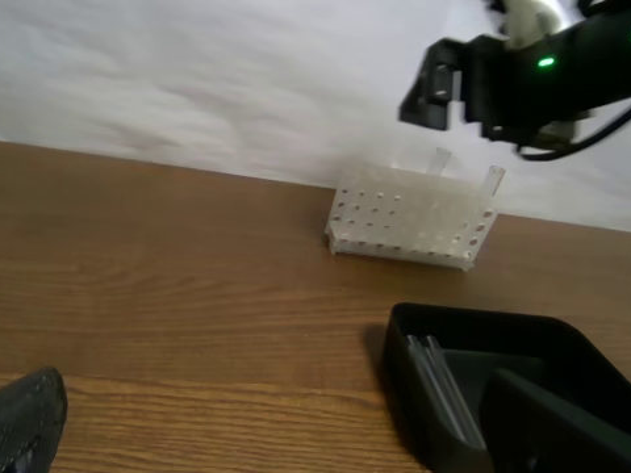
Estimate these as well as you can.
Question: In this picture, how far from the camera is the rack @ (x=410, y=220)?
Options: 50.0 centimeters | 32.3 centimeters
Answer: 50.0 centimeters

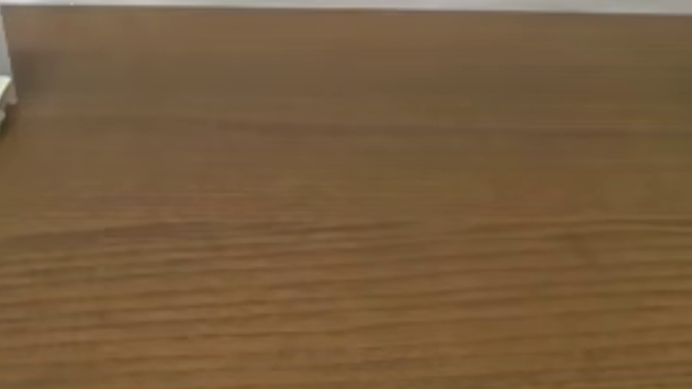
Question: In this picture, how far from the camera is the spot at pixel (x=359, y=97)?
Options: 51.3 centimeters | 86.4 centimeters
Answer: 51.3 centimeters

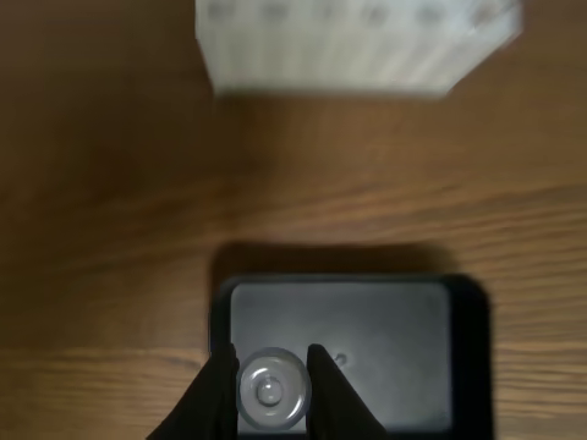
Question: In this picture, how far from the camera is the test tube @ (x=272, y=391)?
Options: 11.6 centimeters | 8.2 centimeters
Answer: 8.2 centimeters

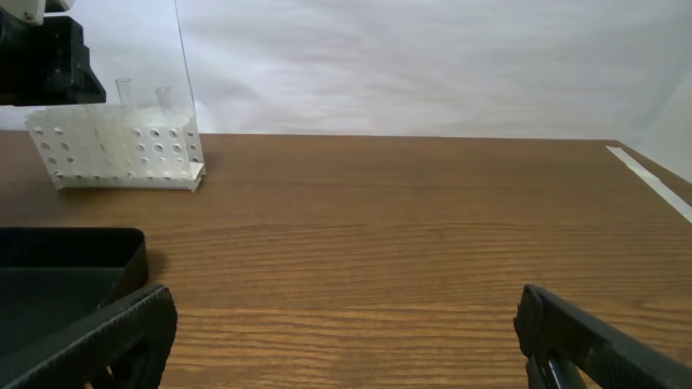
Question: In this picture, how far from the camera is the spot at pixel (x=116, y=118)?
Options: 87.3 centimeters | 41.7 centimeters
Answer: 41.7 centimeters

